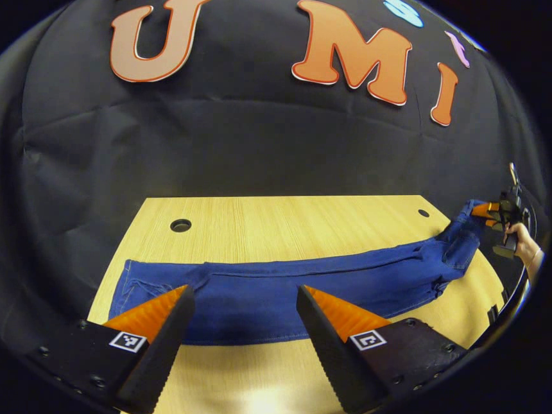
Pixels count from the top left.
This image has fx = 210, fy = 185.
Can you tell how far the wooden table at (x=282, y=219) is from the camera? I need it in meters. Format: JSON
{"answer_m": 0.583}

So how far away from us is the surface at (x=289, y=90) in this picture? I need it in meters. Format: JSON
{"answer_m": 0.428}

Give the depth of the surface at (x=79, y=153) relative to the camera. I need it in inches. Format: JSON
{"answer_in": 14.5}

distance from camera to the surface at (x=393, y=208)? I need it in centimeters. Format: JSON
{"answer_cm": 71.0}

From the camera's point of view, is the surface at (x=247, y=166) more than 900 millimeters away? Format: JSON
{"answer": false}

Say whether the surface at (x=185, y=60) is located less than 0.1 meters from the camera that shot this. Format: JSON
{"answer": false}

